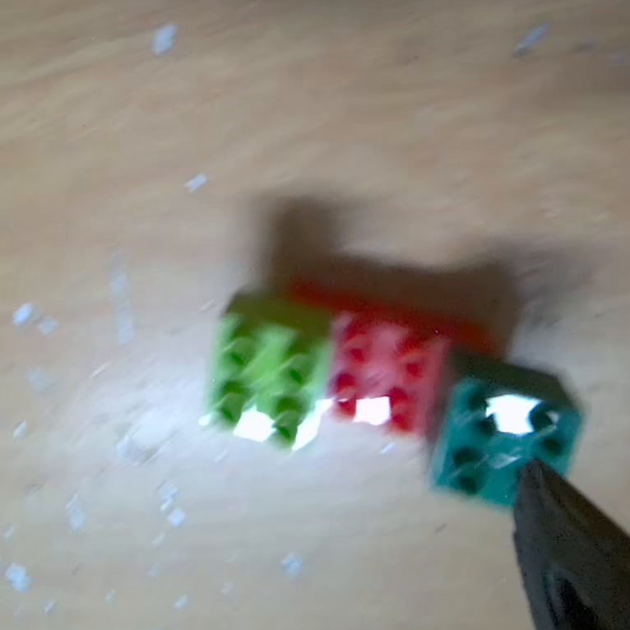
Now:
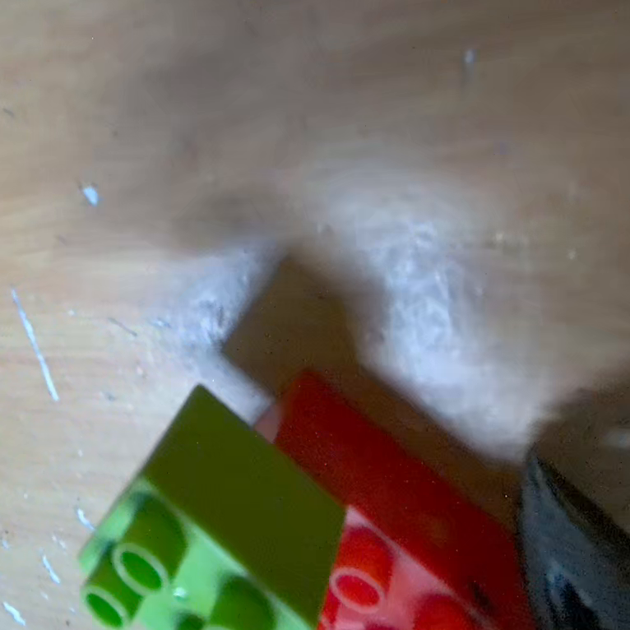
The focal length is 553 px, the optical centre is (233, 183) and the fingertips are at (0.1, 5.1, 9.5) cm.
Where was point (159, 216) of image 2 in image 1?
[246, 195]
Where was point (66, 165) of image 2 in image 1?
[184, 163]
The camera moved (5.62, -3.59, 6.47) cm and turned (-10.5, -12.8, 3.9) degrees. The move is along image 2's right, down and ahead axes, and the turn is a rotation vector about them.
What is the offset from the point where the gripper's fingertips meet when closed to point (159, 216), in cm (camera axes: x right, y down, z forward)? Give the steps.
In image 1: (246, 195)
Lens distortion: small
With the camera's turn undone = (246, 195) rotated by (10.5, 12.8, -3.9) degrees = (371, 86)
Disparity in x = 371 − 159 = 212 px
Pixels from centre = 371 − 233 = 138 px
Depth = (focal length × move right − pixels from centre × move ahead) / disparity = (553 × 5.62 − 138 × 6.47) / 212 = (3107.86 − 892.86) / 212 = 2215 / 212 = 10.4 cm
Right of the camera = (x − centre x) × depth / focal length = (159 − 233) × 10.4 / 553 = -1.4 cm
Down from the camera = (y − centre y) × depth / focal length = (216 − 183) × 10.4 / 553 = 0.6 cm
From the fingertips = (right, down, depth) − fingertips = (-1.4, 0.6, 10.4) − (0.1, 5.1, 9.5) = (-1.5, -4.5, 0.9) cm
Is that point where the fingertips would close? no
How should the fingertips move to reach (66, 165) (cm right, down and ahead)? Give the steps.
In image 1: (184, 163)
Lens distortion: small
With the camera's turn undone = (184, 163) rotated by (10.5, 12.8, -3.9) degrees = (304, 58)
Disparity in x = 304 − 66 = 238 px
Pixels from centre = 304 − 233 = 71 px
Depth = (focal length × move right − pixels from centre × move ahead) / disparity = (553 × 5.62 − 71 × 6.47) / 238 = (3107.86 − 459.37) / 238 = 2648.49 / 238 = 11.1 cm
Right of the camera = (x − centre x) × depth / focal length = (66 − 233) × 11.1 / 553 = -3.4 cm
Down from the camera = (y − centre y) × depth / focal length = (165 − 183) × 11.1 / 553 = -0.4 cm
From the fingertips = (right, down, depth) − fingertips = (-3.4, -0.4, 11.1) − (0.1, 5.1, 9.5) = (-3.5, -5.5, 1.6) cm
Is that point where the fingertips would close? no
